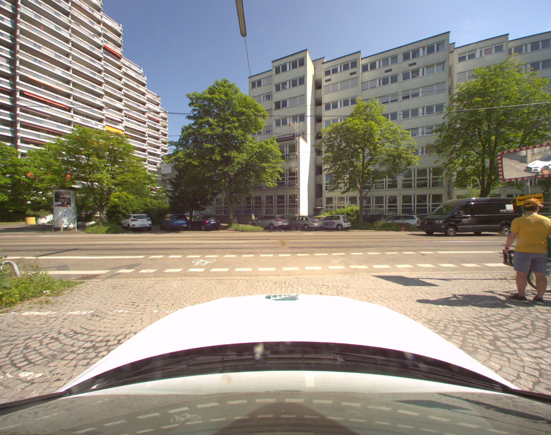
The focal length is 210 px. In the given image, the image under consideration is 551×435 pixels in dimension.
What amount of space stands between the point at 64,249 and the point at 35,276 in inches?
279

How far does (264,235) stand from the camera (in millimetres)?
14867

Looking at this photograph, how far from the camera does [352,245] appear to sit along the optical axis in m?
9.90

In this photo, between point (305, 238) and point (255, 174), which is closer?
point (305, 238)

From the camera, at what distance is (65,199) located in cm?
1983

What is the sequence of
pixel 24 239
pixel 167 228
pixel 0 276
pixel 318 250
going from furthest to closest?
1. pixel 167 228
2. pixel 24 239
3. pixel 318 250
4. pixel 0 276

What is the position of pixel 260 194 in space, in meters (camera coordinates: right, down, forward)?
(-2.77, -3.12, 30.25)

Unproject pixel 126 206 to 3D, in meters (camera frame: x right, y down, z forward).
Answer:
(-18.77, -1.23, 25.37)

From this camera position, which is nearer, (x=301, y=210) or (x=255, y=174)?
(x=255, y=174)

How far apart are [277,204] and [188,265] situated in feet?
90.9

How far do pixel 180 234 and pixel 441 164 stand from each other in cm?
3332

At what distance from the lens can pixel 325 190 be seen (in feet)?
110

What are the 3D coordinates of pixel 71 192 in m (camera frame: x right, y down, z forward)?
(-20.41, -2.33, 20.22)

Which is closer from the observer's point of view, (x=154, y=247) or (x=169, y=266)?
(x=169, y=266)

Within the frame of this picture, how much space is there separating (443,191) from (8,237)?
44.4 metres

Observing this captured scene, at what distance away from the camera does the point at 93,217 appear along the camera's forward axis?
2641 centimetres

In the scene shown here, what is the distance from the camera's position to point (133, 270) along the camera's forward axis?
20.6 feet

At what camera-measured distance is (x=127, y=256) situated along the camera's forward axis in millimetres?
7928

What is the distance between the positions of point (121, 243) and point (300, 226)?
13.9 metres

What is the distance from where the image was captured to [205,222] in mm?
18903

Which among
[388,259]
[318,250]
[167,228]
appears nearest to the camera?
[388,259]

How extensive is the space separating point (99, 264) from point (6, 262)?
297 cm

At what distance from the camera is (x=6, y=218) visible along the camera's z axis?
31.5m
